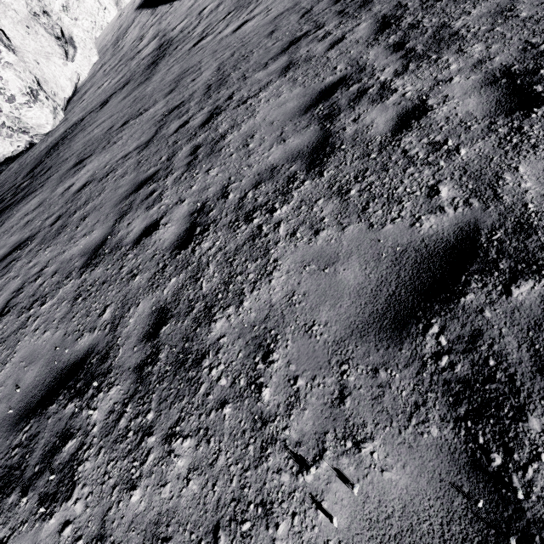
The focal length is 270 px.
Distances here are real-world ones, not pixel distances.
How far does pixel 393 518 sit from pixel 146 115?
11.7m

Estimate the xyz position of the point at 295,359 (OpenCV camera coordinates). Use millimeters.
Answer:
(185, 691, 2156)

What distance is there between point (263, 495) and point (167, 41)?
895 inches

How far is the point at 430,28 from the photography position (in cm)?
457

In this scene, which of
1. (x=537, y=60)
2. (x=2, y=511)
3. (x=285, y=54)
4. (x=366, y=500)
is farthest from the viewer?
(x=285, y=54)

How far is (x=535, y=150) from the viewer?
7.74 feet

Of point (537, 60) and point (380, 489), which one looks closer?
point (380, 489)

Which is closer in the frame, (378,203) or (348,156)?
(378,203)

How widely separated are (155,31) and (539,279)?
1105 inches

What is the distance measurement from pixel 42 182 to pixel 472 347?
13.6 metres

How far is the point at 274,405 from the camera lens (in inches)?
79.4

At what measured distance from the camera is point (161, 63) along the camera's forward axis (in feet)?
47.1

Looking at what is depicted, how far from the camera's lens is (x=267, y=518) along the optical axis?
1649 millimetres

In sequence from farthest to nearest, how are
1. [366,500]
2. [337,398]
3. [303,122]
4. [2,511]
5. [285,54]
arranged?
[285,54], [303,122], [2,511], [337,398], [366,500]

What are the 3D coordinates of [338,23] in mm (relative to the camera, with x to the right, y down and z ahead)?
(1671, -6227, 6812)

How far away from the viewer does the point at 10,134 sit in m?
18.0

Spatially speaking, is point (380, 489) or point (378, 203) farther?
point (378, 203)

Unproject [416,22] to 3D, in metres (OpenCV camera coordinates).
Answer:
(2.62, -4.54, 4.95)

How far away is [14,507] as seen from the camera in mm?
2434

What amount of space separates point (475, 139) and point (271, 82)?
509 cm

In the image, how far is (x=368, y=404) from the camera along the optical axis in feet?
5.83

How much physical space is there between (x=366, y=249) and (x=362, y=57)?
458cm

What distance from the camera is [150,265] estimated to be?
3.81 m
